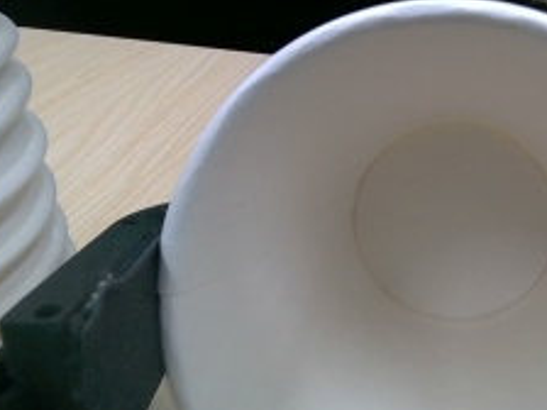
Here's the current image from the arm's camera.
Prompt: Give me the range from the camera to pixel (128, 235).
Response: 0.081m.

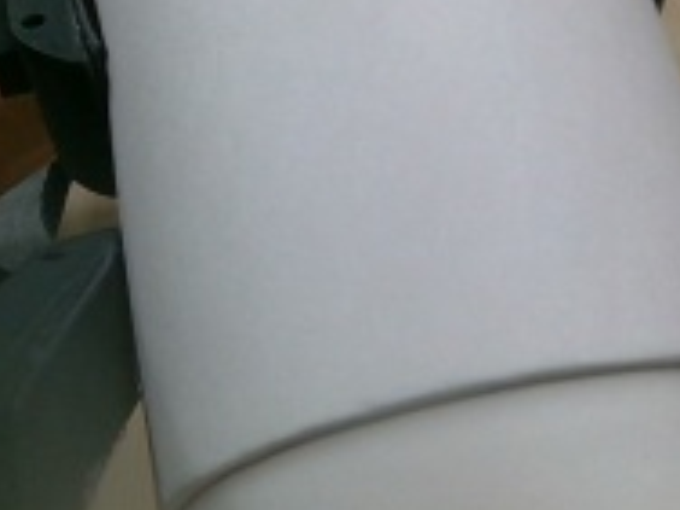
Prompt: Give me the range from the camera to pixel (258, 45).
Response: 0.068m.

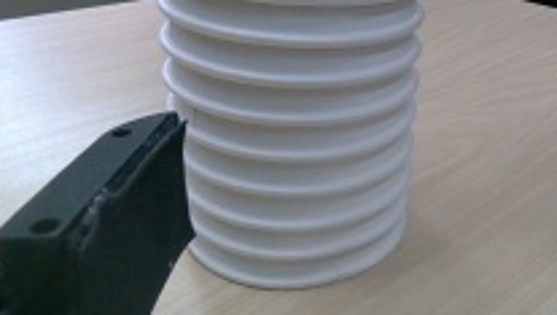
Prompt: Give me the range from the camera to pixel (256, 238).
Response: 0.193m.

